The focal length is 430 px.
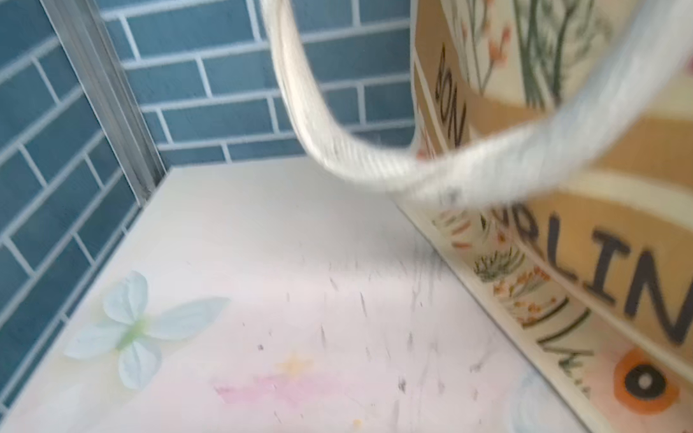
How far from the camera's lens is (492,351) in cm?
23.5

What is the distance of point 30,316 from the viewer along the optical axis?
0.347 metres

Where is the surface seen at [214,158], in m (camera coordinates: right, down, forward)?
(-0.143, -0.055, 0.485)

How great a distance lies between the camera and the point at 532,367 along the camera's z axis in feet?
0.741

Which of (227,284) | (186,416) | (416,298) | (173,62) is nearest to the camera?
(186,416)

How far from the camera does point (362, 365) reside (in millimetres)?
238

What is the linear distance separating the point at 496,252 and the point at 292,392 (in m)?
0.157

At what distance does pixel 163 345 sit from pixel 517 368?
0.211 metres

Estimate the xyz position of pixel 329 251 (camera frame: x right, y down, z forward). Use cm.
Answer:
(-1.3, 2.5, 31.6)

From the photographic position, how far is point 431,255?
0.299 m

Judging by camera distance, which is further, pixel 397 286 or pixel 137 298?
pixel 137 298

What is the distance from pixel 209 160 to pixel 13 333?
0.242m

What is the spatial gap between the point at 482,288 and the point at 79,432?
9.81 inches

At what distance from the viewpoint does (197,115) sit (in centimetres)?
46.0

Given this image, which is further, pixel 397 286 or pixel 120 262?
pixel 120 262

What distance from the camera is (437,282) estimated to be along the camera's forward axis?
0.919 feet

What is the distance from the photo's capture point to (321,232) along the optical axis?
33.4 cm

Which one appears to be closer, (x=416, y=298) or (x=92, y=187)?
(x=416, y=298)

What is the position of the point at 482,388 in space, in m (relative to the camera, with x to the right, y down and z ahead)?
(0.069, 0.083, 0.219)

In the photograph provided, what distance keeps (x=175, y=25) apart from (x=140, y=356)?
0.281m

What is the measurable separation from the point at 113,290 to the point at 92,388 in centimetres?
8.6

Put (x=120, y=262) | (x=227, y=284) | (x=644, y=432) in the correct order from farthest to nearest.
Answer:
(x=120, y=262), (x=227, y=284), (x=644, y=432)

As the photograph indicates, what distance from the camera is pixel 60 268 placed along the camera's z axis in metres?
0.386
